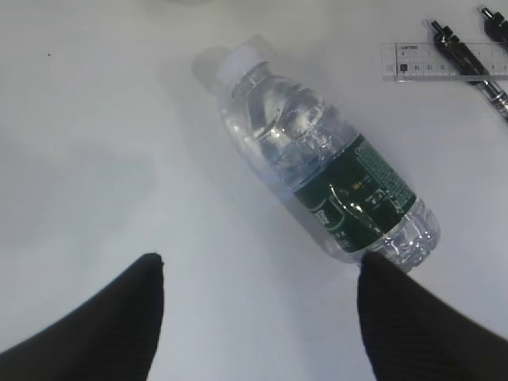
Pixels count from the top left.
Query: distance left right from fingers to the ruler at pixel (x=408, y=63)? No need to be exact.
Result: 4 inches right.
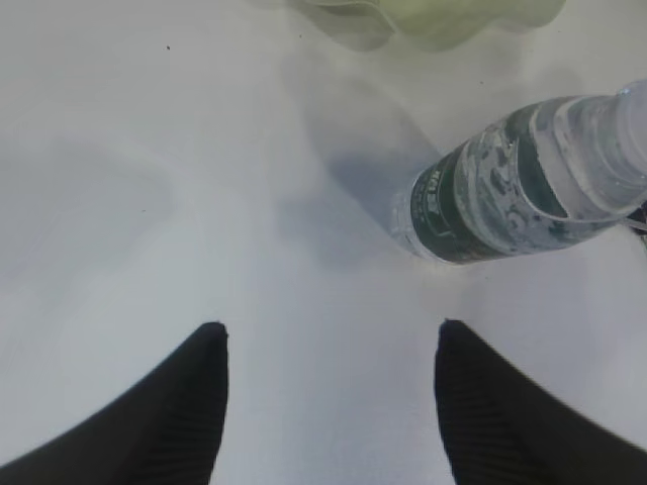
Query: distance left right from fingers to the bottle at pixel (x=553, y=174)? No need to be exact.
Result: 3 inches right.
